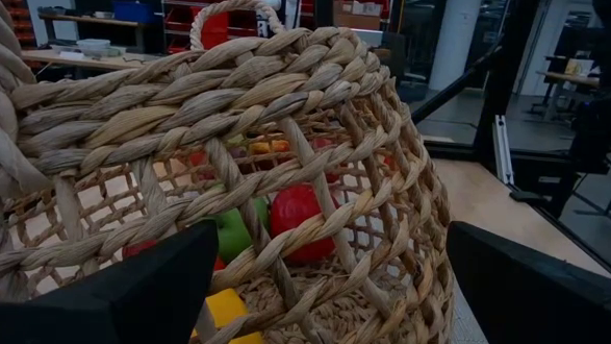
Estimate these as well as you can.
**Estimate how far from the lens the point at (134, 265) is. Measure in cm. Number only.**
7.2

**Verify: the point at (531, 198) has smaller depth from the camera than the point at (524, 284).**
no

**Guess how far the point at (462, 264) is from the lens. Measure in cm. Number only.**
9.8

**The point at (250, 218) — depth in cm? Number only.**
9.8

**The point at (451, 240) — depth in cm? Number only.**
10.6

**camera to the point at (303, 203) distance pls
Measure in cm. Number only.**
34.6

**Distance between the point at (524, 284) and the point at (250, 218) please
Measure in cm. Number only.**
7.0

